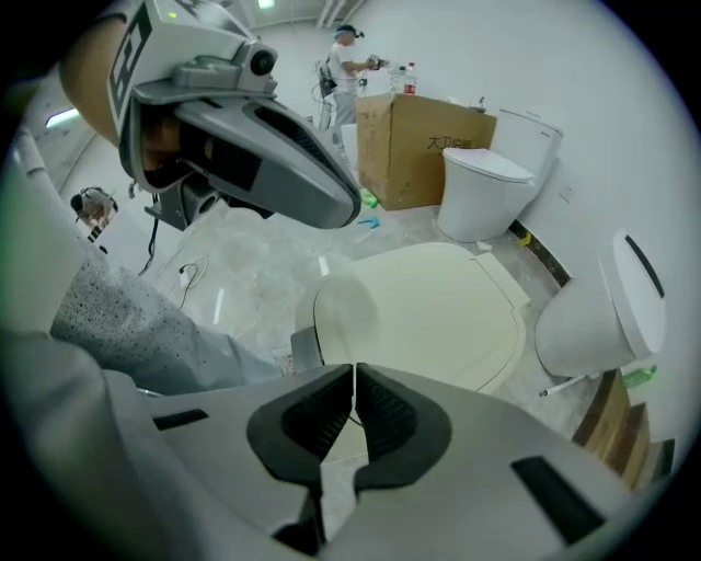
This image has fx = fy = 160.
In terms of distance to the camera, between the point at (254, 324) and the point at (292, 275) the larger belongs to the point at (292, 275).
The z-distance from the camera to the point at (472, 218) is 738 mm.
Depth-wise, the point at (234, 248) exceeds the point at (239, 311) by 258 mm.
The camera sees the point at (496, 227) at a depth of 794 mm.
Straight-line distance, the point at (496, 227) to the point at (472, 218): 240 mm.
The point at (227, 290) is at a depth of 761 mm.
